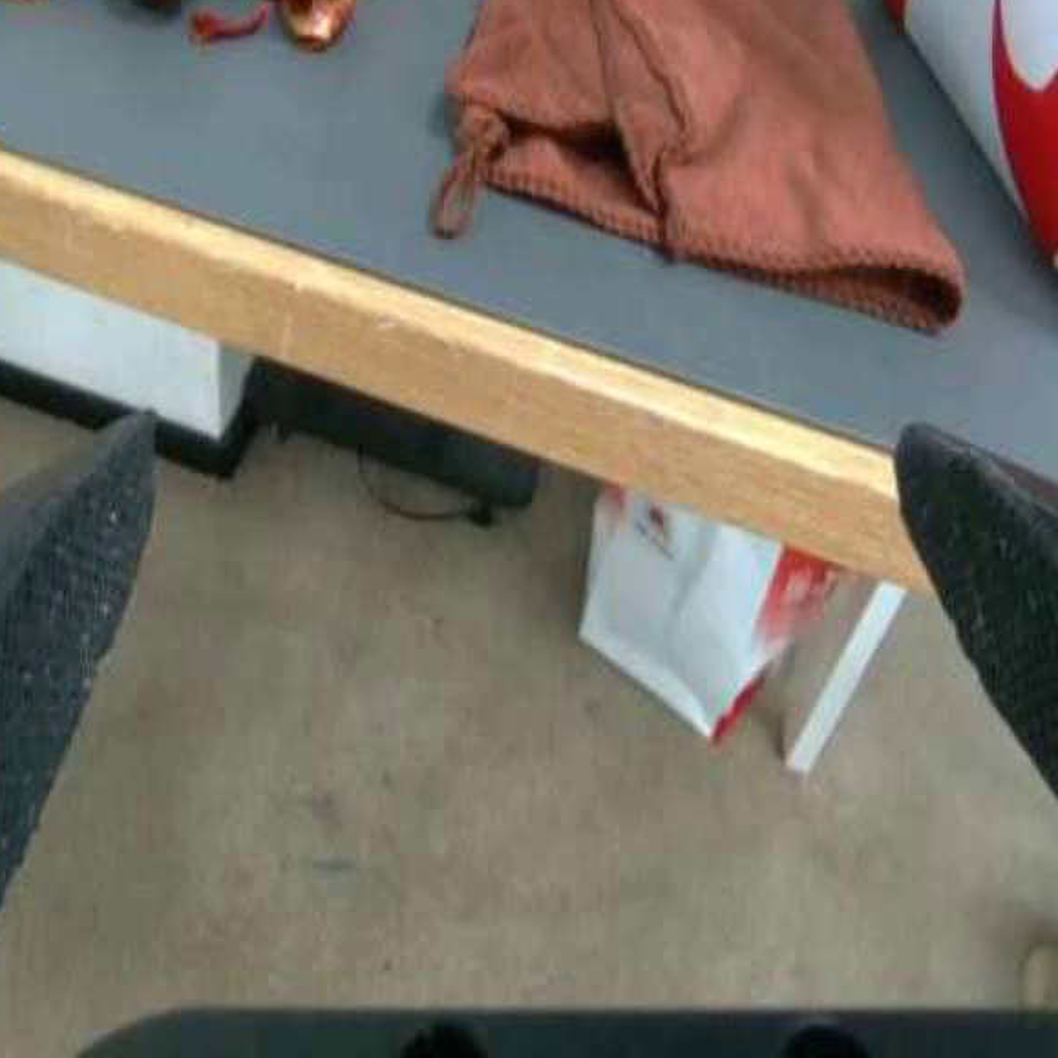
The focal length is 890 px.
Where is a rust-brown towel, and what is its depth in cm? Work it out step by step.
Location: (655, 86)
Endpoints: (460, 60), (894, 146)
Span in the image = sqrt((894 - 460)^2 + (146 - 60)^2) = 442 px
True span ≈ 15.7 cm
Distance from the camera = focal length * true span / span in the image = 890 * 15.7 / 442 = 31.6 cm
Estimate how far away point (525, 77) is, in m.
0.294
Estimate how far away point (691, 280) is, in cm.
26.4
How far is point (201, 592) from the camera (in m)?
1.120
